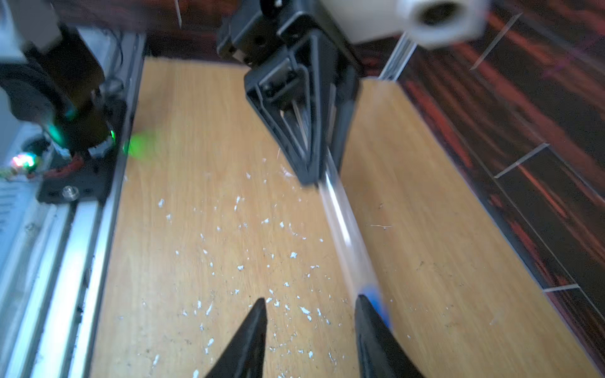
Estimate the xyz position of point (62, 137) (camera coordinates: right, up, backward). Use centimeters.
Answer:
(-32.9, 6.3, -28.5)

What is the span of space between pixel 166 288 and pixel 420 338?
358 millimetres

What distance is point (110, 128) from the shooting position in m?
0.352

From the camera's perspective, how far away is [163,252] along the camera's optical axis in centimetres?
28.9

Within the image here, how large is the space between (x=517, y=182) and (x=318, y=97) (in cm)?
56.0

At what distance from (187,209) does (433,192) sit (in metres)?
0.501

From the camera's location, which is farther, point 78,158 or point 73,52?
point 78,158

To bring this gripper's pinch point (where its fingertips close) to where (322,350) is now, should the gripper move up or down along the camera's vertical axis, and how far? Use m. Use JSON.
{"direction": "down", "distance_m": 0.146}

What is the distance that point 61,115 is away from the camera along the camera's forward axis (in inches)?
10.45

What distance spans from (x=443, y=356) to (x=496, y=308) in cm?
15.2

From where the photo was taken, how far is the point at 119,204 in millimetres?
309

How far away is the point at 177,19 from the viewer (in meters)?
0.500

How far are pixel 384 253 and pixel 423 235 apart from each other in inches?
4.12

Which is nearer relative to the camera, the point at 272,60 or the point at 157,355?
the point at 272,60

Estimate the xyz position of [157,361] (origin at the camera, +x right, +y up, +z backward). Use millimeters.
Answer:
(-164, -179, -232)

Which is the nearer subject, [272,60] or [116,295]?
[272,60]

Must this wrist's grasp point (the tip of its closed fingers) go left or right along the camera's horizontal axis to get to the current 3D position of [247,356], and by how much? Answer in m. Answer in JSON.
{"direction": "left", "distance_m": 0.019}

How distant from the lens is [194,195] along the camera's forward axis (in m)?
0.342

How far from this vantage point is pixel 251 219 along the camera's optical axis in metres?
0.344

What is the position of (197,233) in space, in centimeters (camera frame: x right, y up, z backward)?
(-16.1, -6.4, -31.2)

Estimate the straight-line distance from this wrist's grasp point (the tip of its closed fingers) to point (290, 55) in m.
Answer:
0.126

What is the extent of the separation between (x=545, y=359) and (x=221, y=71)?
0.819 metres

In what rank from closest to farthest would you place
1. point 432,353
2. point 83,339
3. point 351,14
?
point 351,14, point 83,339, point 432,353

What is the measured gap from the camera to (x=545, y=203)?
417 mm

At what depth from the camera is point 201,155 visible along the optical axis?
1.266 ft

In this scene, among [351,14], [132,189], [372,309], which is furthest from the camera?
[132,189]

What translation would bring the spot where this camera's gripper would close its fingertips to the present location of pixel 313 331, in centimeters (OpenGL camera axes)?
(0.9, -12.9, -18.7)
